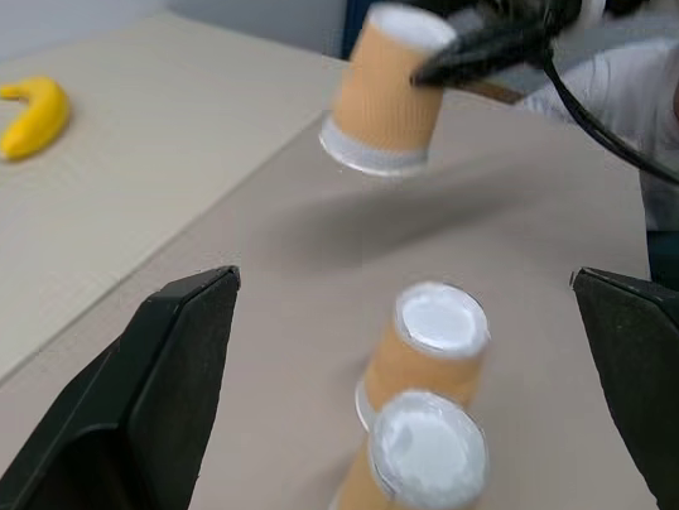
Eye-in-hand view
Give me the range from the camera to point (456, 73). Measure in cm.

About 27.9 centimetres from the camera.

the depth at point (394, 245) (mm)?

425 millimetres.

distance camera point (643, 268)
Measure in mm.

441 millimetres.

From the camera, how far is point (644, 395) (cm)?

The camera is 7.5 centimetres from point (644, 395).

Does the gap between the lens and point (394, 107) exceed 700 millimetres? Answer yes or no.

No

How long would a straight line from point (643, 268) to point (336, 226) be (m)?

That's roughly 0.284 metres.

